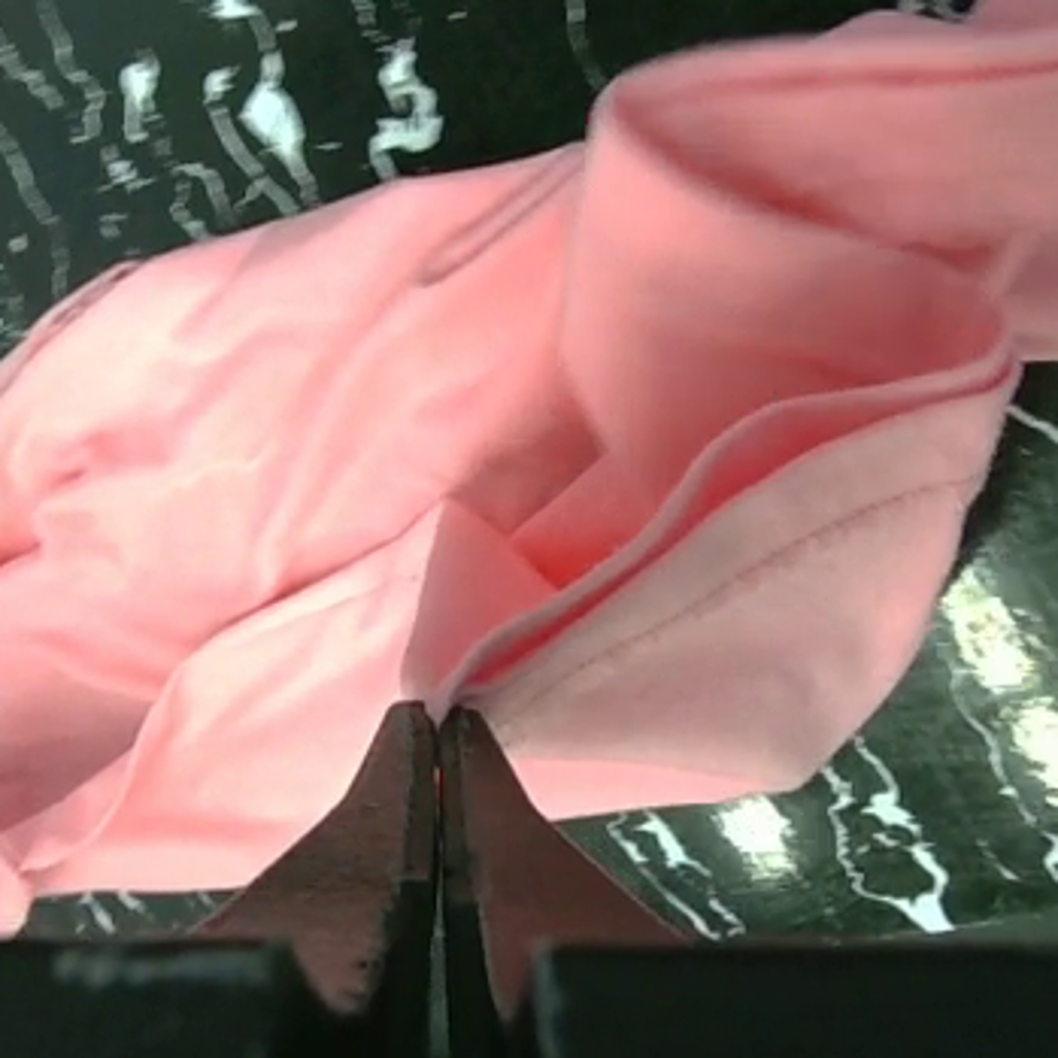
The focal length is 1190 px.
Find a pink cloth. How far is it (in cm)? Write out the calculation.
Pixel: (592, 441)
Edge pixels: (502, 167), (778, 787)
Size in the image = sqrt((778 - 502)^2 + (787 - 167)^2) = 679 px
Real size: about 14.3 cm
Depth = focal length * real size / size in the image = 1190 * 14.3 / 679 = 25.1 cm
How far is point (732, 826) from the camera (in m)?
0.308
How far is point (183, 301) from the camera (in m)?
0.317
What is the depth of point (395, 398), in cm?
29.8
